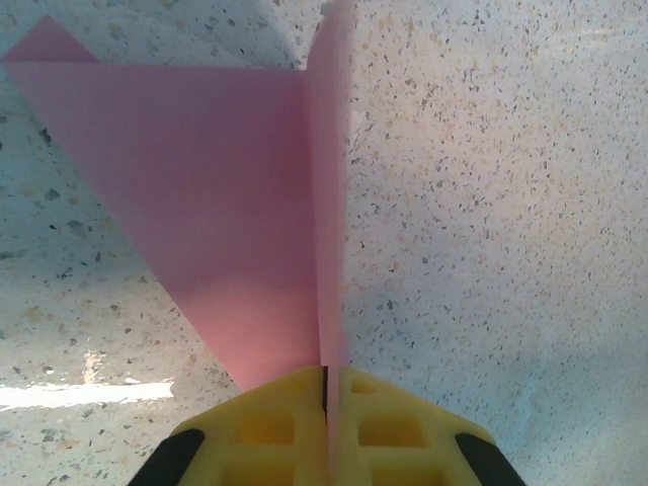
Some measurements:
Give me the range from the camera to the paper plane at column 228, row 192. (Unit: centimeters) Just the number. 11.9
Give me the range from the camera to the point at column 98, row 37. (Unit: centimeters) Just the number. 9.8
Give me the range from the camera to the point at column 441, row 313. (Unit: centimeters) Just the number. 19.8
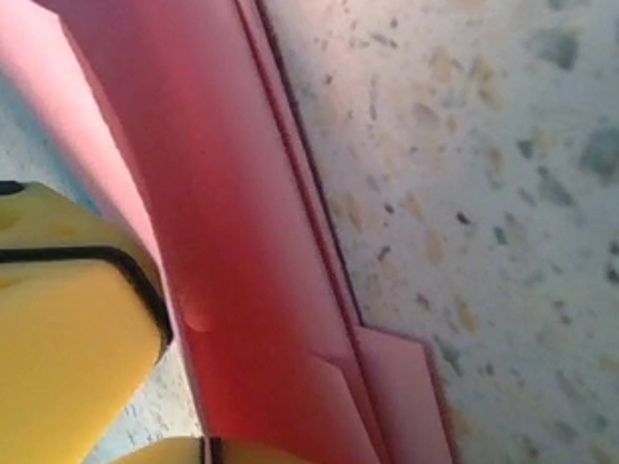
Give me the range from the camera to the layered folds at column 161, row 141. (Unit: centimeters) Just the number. 9.4
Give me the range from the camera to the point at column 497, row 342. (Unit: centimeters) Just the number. 6.3
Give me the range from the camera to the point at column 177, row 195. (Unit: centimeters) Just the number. 9.5
